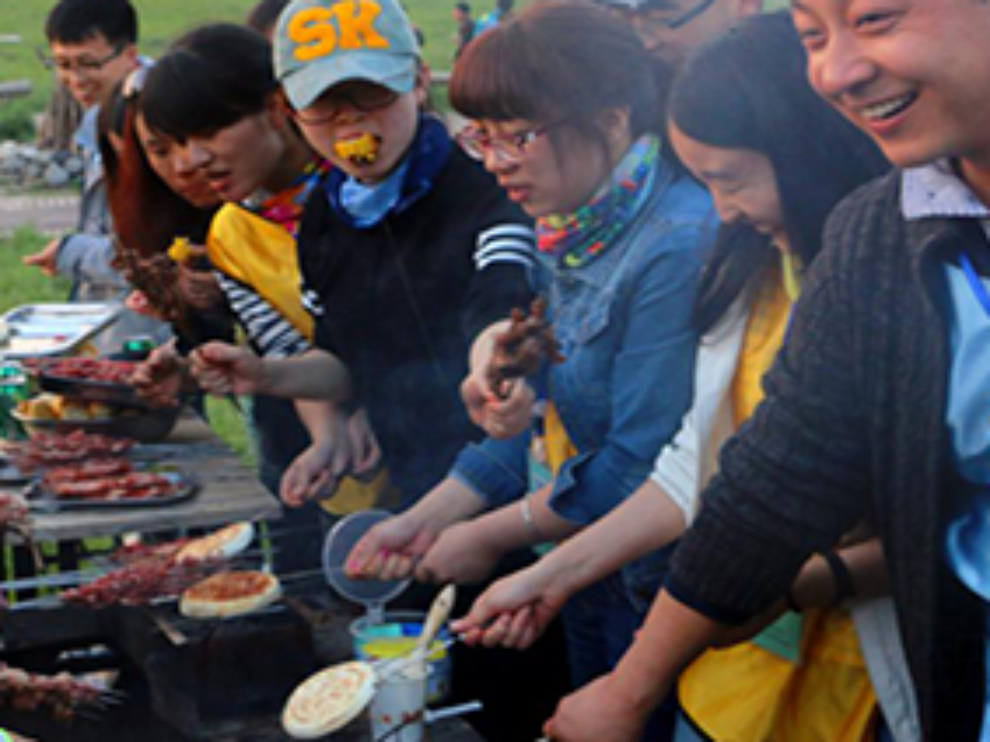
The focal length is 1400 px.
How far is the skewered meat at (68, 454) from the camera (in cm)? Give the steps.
Opposite edges: (3, 451), (132, 447)
Actual span ≈ 36.6 cm
Span in pixels = sqrt((132 - 3)^2 + (451 - 447)^2) = 129 px
Distance = focal length * actual span / span in pixels = 1400 * 36.6 / 129 = 397.2 cm
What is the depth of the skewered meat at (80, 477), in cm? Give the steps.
Opposite edges: (38, 486), (133, 470)
Actual span ≈ 25.6 cm
Span in pixels = sqrt((133 - 38)^2 + (486 - 470)^2) = 96 px
Distance = focal length * actual span / span in pixels = 1400 * 25.6 / 96 = 373.3 cm
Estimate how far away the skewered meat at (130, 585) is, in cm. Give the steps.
Opposite edges: (71, 604), (216, 561)
Actual span ≈ 33.9 cm
Span in pixels = sqrt((216 - 71)^2 + (604 - 561)^2) = 151 px
Distance = focal length * actual span / span in pixels = 1400 * 33.9 / 151 = 314.3 cm
